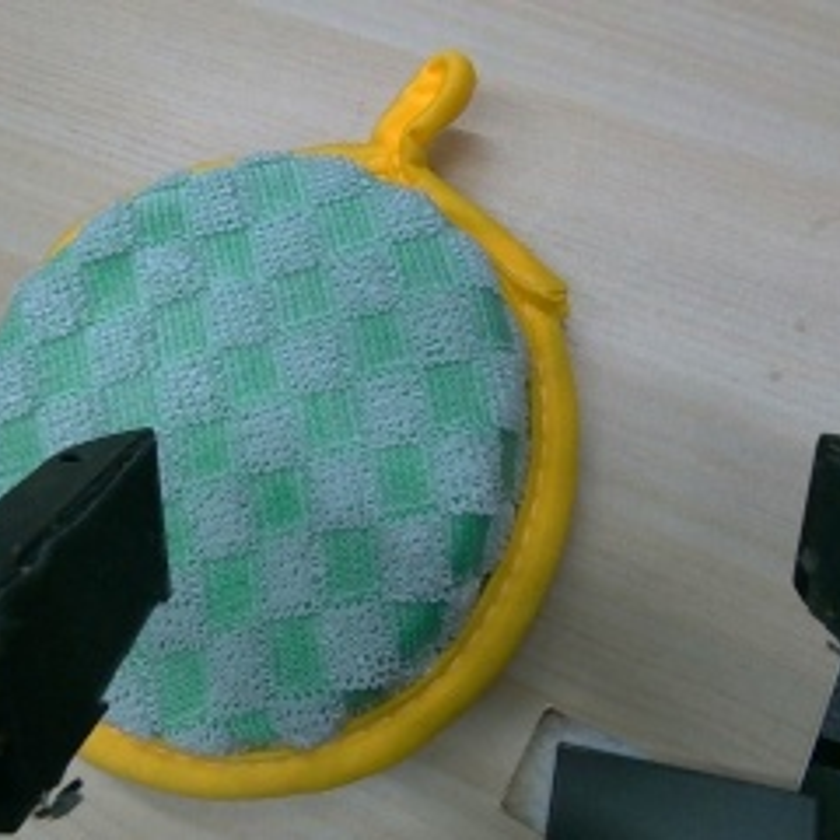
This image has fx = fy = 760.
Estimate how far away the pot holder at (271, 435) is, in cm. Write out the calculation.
Actual size ≈ 11.5 cm
Opposite edges: (164, 179), (420, 743)
Size in the image = √((420 − 164)² + (743 − 179)²) = 619 px
Distance from the camera = focal length × actual size ÷ size in the image = 760 × 11.5 ÷ 619 = 14.1 cm
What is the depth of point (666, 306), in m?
0.159
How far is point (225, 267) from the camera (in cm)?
14.2
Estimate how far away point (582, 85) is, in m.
0.174
